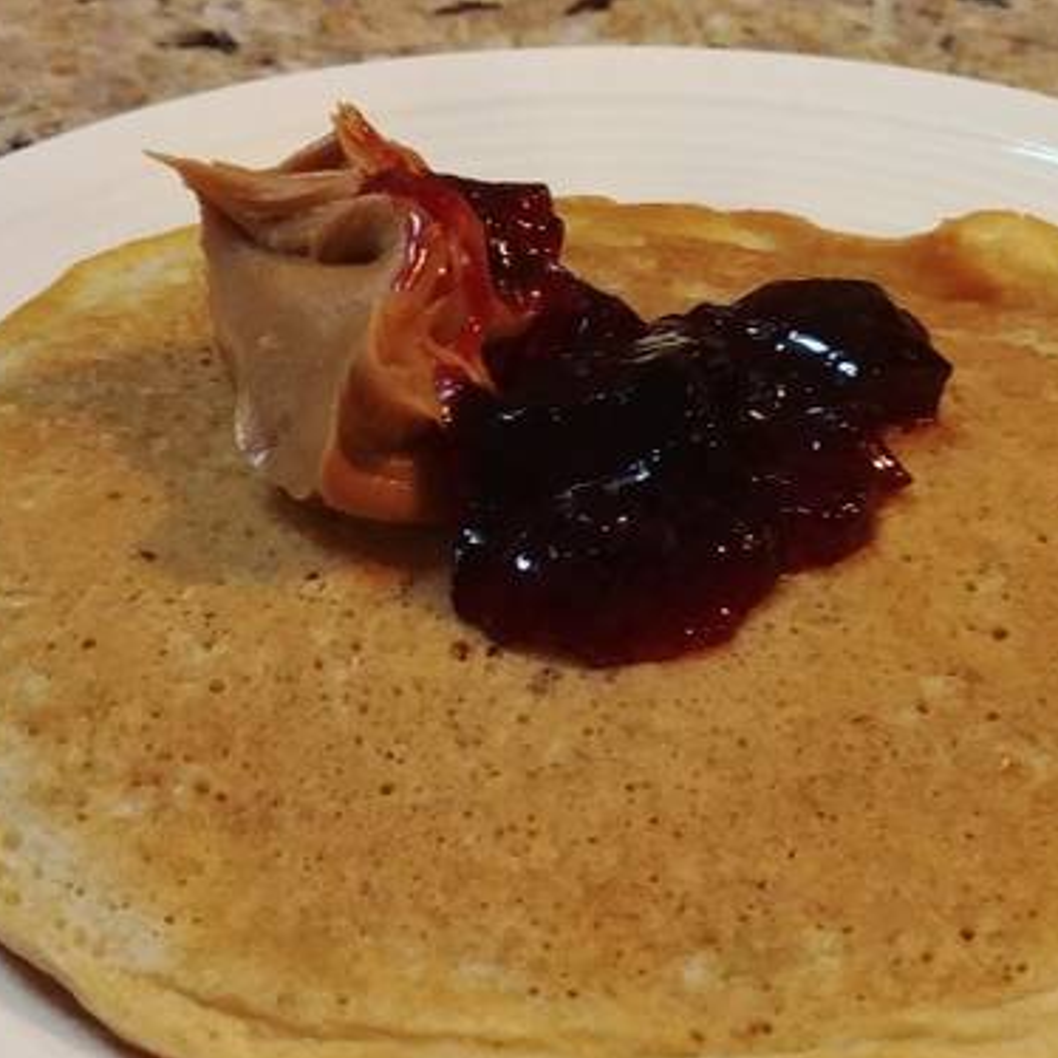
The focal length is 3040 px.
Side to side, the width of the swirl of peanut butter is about 38 mm.
